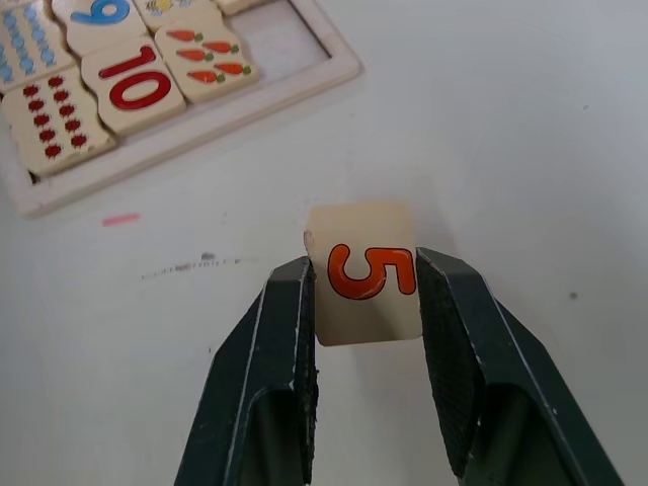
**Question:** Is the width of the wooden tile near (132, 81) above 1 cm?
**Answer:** yes

